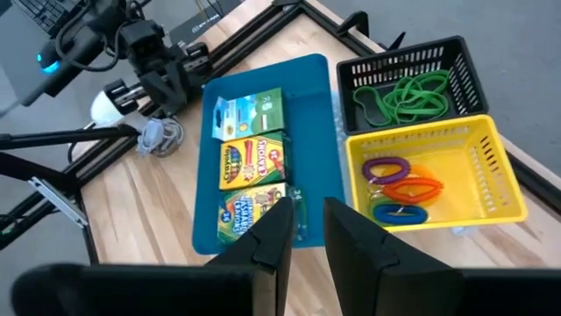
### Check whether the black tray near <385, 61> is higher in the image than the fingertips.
Yes.

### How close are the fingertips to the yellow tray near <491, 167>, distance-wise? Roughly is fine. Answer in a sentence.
Distance is 28 centimetres.

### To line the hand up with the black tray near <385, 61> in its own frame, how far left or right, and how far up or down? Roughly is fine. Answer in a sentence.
Shift 13 centimetres right and 5 centimetres up.

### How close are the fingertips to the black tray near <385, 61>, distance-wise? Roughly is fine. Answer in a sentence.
Distance is 33 centimetres.

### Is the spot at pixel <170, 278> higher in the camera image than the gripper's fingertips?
No.

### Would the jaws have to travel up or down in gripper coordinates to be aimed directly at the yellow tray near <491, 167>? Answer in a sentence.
Shift down.

